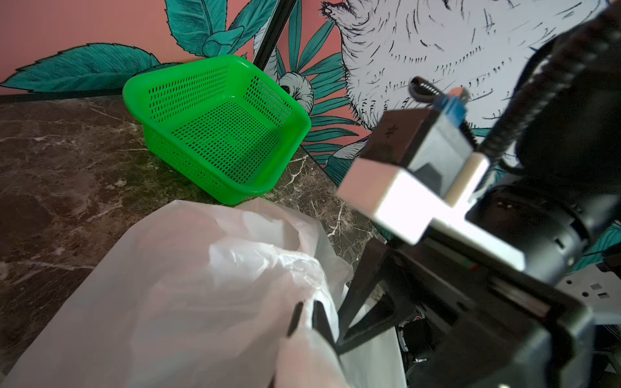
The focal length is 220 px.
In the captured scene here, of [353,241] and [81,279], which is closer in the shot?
[81,279]

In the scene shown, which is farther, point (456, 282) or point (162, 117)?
point (162, 117)

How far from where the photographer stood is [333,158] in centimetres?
74.8

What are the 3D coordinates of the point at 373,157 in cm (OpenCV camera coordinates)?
(2.7, -1.1, 8.5)

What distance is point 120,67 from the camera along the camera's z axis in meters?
0.43

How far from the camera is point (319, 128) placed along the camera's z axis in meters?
0.73

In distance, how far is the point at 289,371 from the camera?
61 mm

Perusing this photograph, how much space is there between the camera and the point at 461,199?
87 millimetres

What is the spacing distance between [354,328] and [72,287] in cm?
31.4

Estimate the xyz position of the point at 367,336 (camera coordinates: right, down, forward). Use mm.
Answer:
(44, 98, 153)

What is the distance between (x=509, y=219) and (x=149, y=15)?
593 mm

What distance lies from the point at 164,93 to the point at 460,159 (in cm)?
46.7

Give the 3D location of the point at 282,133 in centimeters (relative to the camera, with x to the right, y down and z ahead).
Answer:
(-6.6, -14.9, 63.5)

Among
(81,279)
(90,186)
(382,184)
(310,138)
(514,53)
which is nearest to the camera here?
(382,184)

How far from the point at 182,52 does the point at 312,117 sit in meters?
0.39

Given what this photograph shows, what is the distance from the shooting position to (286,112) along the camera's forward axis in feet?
2.04

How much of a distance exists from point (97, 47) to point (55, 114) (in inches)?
5.26

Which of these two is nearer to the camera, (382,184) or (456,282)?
(382,184)

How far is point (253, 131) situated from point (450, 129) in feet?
1.82

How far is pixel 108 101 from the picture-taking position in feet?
1.31

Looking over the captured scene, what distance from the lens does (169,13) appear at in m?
0.43

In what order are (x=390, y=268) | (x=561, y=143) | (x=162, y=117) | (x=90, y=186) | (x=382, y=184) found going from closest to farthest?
1. (x=382, y=184)
2. (x=561, y=143)
3. (x=390, y=268)
4. (x=90, y=186)
5. (x=162, y=117)

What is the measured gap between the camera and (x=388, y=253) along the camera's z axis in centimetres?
14.6
